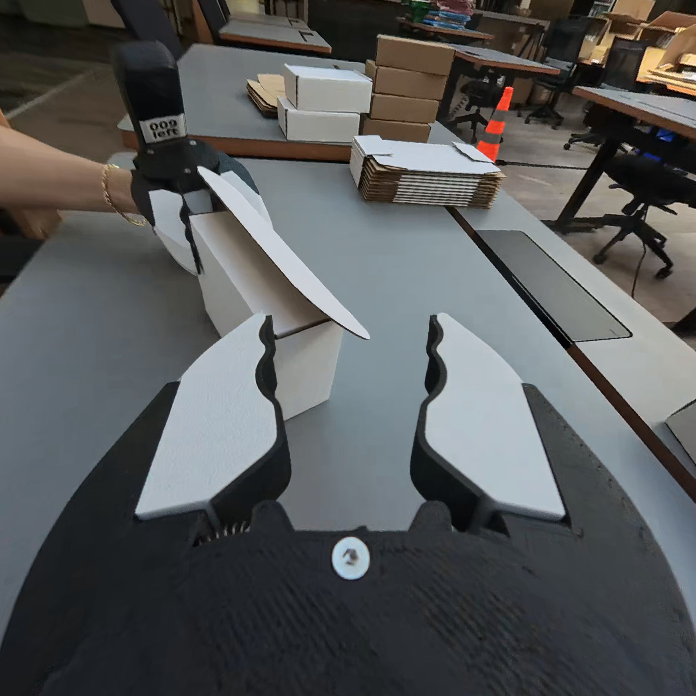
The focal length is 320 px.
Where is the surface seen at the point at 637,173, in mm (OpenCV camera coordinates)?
(1660, -1007, 1784)

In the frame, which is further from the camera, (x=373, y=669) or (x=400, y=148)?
(x=400, y=148)

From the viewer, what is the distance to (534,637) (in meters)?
0.044

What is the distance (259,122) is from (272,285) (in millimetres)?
681

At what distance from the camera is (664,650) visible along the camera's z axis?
1.80 inches

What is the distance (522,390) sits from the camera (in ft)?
0.288

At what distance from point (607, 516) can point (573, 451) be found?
1.4 centimetres

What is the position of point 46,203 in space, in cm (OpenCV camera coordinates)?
(-33.9, -16.4, 35.7)

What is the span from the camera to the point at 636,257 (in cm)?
207.8

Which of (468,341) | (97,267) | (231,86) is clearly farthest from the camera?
(231,86)

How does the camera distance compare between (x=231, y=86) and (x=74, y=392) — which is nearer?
(x=74, y=392)

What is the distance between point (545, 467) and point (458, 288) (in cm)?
38.2

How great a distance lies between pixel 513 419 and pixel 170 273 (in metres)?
0.398

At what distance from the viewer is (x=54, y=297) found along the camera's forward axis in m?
0.327

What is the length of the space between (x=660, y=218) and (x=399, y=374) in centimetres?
357.9

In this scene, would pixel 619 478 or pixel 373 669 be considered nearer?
pixel 373 669

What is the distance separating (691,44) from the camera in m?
3.167

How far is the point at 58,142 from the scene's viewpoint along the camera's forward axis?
7.700ft

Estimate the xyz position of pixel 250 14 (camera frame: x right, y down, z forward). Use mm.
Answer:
(-1031, -3553, 3262)

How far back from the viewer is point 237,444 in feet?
0.241

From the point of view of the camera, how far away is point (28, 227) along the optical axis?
78.8 centimetres

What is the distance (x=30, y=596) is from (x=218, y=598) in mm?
30

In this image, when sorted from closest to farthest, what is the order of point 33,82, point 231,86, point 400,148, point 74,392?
point 74,392 < point 400,148 < point 231,86 < point 33,82
